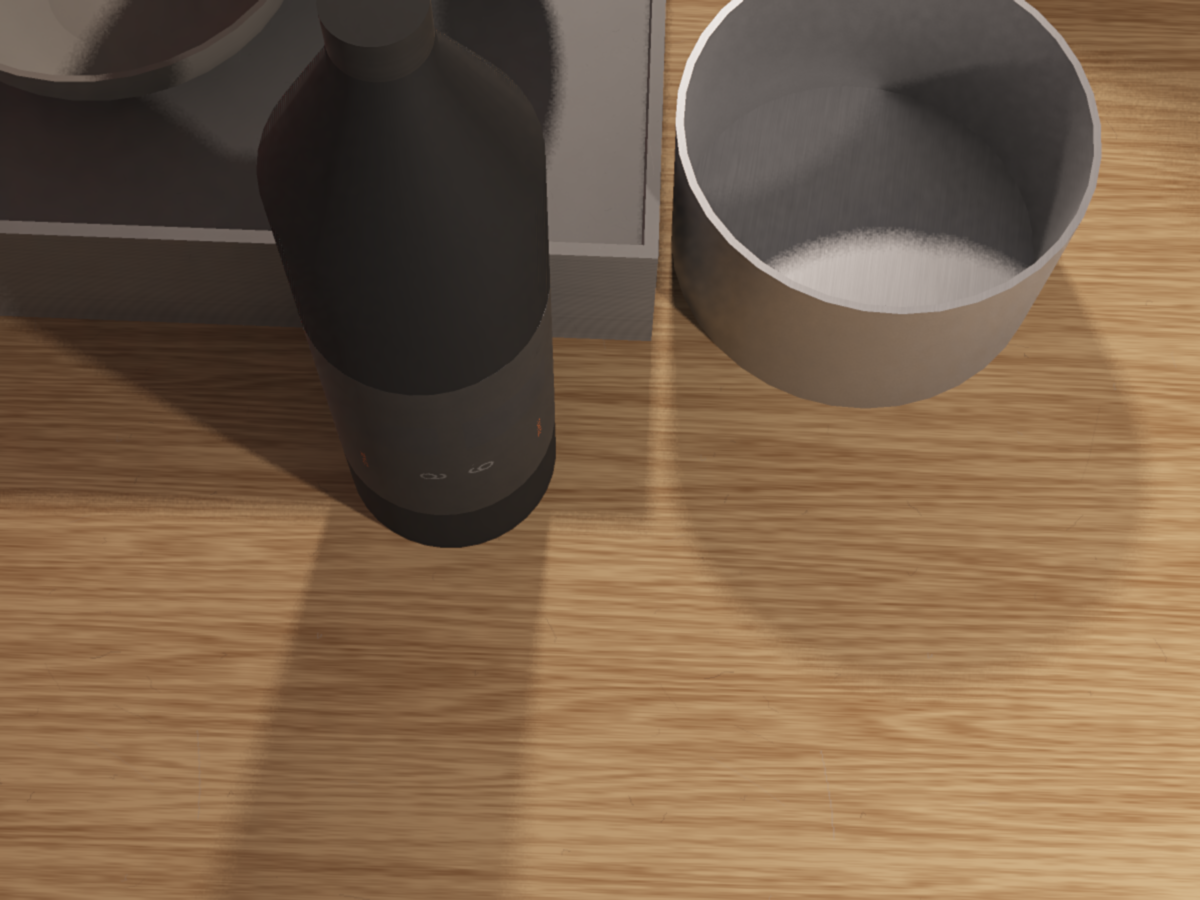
What distance is the spot at pixel column 795, row 414 from the camera at (mm)? No need to be exact. -> 760 mm.
What distance is the bottle at pixel column 419, row 268 from the camera at (mm)? No need to be exact. -> 517 mm.
What distance is the pot at pixel column 876, row 188 from the camera at (mm)? No need to be exact. -> 798 mm.
What distance is the spot at pixel column 64, row 486 from the camera at (mm)? No need to be exact. -> 744 mm.
What distance is the spot at pixel column 441, row 185 from the camera at (mm)? No need to be exact. -> 502 mm.
